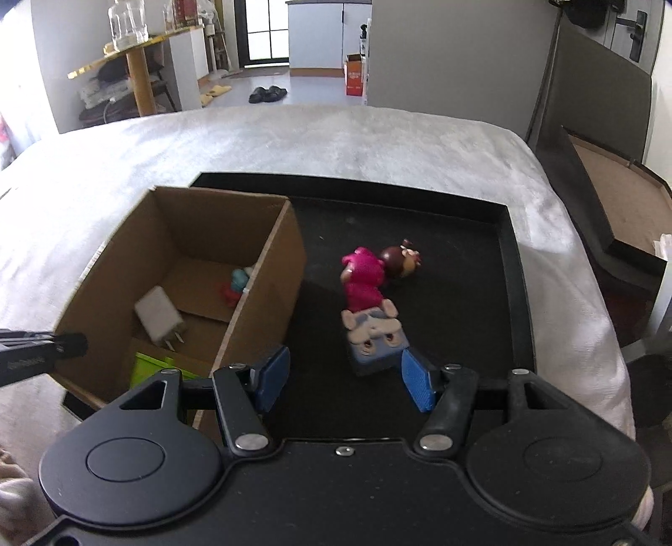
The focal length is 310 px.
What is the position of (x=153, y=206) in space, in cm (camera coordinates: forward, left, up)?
(24.8, 17.8, 6.3)

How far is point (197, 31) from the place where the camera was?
1.895 metres

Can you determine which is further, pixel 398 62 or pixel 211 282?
pixel 398 62

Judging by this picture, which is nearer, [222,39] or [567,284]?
[567,284]

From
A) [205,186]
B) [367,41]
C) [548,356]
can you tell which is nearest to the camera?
[548,356]

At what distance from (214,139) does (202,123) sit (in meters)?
0.126

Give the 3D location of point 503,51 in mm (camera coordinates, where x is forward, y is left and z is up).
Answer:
(1043, -743, 1041)

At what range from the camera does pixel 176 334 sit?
0.239 meters

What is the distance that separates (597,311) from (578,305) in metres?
0.029

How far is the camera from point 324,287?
0.292m

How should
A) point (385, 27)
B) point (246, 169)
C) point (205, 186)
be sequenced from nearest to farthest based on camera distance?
1. point (205, 186)
2. point (246, 169)
3. point (385, 27)

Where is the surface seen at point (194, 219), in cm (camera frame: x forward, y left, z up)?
(25.9, 13.6, 5.0)

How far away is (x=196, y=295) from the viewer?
27.1 cm

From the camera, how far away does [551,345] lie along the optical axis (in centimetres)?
24.5

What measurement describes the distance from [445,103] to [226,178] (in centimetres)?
136.0

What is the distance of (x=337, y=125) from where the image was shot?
1.838 feet

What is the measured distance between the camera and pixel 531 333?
228 millimetres

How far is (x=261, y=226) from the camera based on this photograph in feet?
0.832

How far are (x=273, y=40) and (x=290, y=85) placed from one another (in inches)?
35.46

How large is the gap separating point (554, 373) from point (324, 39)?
2716 millimetres

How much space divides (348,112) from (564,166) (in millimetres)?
467

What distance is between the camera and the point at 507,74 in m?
1.126

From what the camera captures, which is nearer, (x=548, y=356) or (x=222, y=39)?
(x=548, y=356)
